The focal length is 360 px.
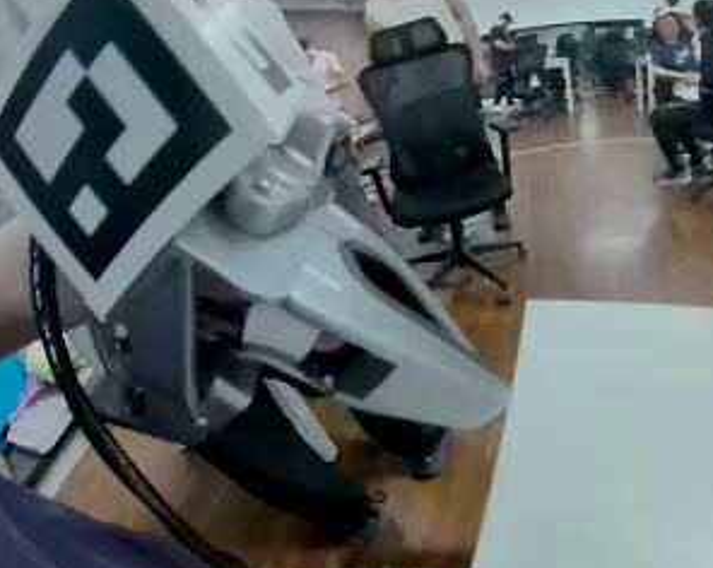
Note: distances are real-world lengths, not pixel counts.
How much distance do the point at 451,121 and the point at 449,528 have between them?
153.5cm

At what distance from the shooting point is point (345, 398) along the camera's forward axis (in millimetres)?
121

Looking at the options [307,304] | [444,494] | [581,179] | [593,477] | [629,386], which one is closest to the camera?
[307,304]

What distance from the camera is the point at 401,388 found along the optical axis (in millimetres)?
120

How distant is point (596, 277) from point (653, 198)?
37.35 inches

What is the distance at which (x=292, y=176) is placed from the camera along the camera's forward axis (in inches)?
4.39

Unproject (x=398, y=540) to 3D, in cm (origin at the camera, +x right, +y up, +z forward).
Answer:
(10.3, -68.8, 81.5)

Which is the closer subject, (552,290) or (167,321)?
(167,321)

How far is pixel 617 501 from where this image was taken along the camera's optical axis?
0.16m

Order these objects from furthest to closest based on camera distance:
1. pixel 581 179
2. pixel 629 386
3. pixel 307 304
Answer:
pixel 581 179
pixel 629 386
pixel 307 304

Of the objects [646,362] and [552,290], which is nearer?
[646,362]

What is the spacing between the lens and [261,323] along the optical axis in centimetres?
10.5

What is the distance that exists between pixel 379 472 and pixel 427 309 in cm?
104.1

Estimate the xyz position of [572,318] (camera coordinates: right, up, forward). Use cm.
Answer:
(20.2, -2.4, 31.1)

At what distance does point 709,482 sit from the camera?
0.469ft

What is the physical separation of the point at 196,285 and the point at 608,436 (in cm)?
26.0

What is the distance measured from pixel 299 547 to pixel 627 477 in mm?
1051

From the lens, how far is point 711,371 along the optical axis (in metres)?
0.21

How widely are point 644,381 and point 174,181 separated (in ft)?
1.03

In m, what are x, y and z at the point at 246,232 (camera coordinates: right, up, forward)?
(-0.029, 0.014, 0.100)

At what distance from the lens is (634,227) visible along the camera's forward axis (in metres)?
1.62

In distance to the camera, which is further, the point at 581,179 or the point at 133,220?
the point at 581,179

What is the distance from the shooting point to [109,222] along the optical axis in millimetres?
78
